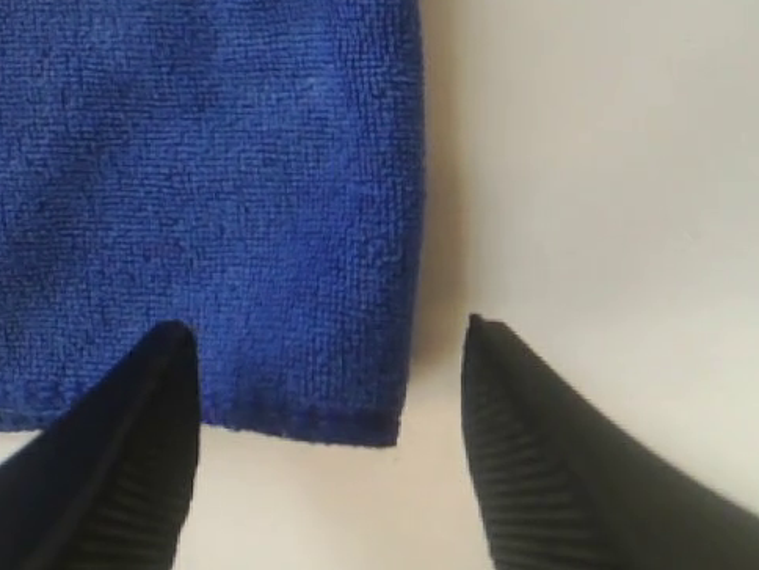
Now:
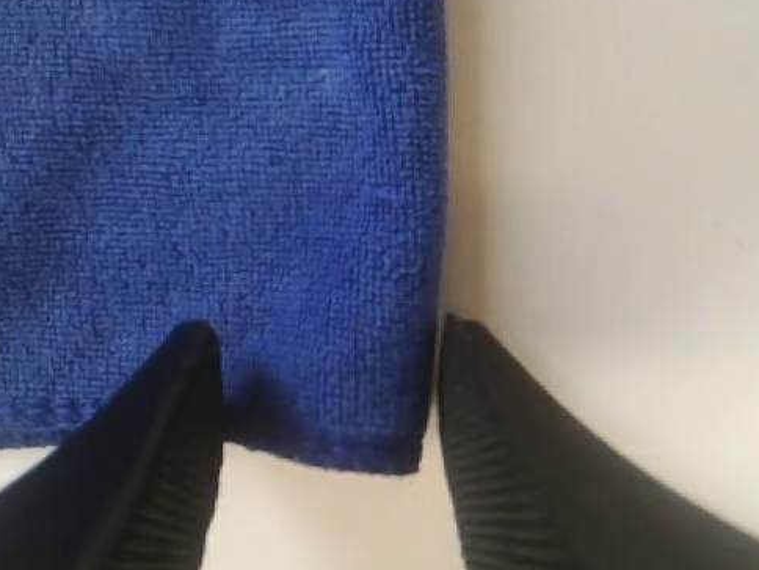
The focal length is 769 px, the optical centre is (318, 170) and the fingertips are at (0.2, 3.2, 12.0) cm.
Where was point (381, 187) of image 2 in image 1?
[365, 184]
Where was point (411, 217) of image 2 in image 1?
[392, 210]
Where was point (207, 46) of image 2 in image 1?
[206, 58]
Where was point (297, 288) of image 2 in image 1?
[284, 277]
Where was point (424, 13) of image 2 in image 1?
[401, 27]
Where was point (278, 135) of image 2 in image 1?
[270, 139]
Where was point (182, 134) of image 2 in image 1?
[183, 138]
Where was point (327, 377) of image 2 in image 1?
[316, 357]
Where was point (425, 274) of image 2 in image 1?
[405, 262]
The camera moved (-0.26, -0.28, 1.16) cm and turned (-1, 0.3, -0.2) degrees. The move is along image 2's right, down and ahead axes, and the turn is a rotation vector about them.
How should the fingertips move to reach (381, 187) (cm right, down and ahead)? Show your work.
In image 1: (365, 184)
Lens distortion: small
Without the rotation = (365, 184) rotated by (1, -0.3, 0.2) degrees = (361, 171)
Shift in x = 361 − 381 = -20 px
Pixels from centre = 361 − 318 = 43 px
Depth = (focal length × move right − pixels from centre × move ahead) / shift = (769 × (-0.26) − 43 × 1.16) / (-20) = (-199.94 − 49.88) / (-20) = -249.82 / (-20) = 12.5 cm
Right of the camera = (x − centre x) × depth / focal length = (381 − 318) × 12.5 / 769 = 1.0 cm
Down from the camera = (y − centre y) × depth / focal length = (187 − 170) × 12.5 / 769 = 0.3 cm
From the fingertips = (right, down, depth) − fingertips = (1.0, 0.3, 12.5) − (0.2, 3.2, 12.0) = (0.8, -2.9, 0.5) cm
Between the fingers? no
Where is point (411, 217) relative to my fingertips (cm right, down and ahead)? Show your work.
In image 1: (392, 210)
Lens distortion: small
Without the rotation = (392, 210) rotated by (1, -0.3, 0.2) degrees = (388, 197)
Shift in x = 388 − 411 = -23 px
Pixels from centre = 388 − 318 = 70 px
Depth = (focal length × move right − pixels from centre × move ahead) / shift = (769 × (-0.26) − 70 × 1.16) / (-23) = (-199.94 − 81.2) / (-23) = -281.14 / (-23) = 12.2 cm
Right of the camera = (x − centre x) × depth / focal length = (411 − 318) × 12.2 / 769 = 1.5 cm
Down from the camera = (y − centre y) × depth / focal length = (217 − 170) × 12.2 / 769 = 0.7 cm
From the fingertips = (right, down, depth) − fingertips = (1.5, 0.7, 12.2) − (0.2, 3.2, 12.0) = (1.3, -2.5, 0.2) cm
Between the fingers? no
